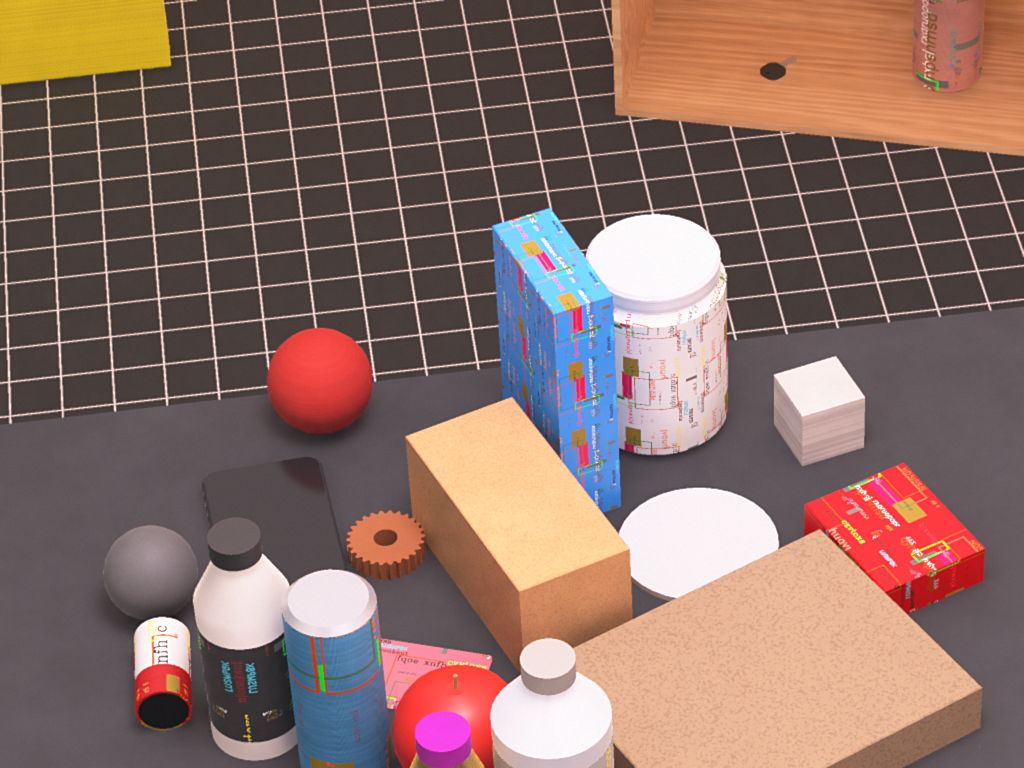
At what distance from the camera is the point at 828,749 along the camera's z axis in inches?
82.79

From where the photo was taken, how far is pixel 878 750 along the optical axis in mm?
2112

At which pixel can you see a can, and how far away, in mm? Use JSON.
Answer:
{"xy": [336, 671], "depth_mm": 2072}

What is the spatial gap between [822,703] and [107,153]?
191.9 cm

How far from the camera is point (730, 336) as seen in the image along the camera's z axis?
3639 millimetres

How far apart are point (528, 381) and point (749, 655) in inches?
9.20

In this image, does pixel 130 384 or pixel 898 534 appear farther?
pixel 130 384

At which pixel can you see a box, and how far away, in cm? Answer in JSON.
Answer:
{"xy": [780, 673], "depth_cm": 214.9}

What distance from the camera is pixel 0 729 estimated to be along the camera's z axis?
7.194 ft

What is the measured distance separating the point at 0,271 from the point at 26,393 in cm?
19.2

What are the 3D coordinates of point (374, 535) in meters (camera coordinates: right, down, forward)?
(-0.084, 0.092, 2.282)

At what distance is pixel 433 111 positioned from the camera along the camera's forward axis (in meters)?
3.93

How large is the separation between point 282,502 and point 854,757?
41.8cm

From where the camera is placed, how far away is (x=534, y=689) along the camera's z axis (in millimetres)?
2013

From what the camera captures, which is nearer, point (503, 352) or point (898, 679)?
point (898, 679)

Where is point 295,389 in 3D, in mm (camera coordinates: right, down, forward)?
(-135, 3, 2331)

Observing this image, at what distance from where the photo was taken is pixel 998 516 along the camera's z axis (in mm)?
2288

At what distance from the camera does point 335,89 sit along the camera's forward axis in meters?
3.97

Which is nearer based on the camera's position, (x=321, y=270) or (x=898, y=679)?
(x=898, y=679)
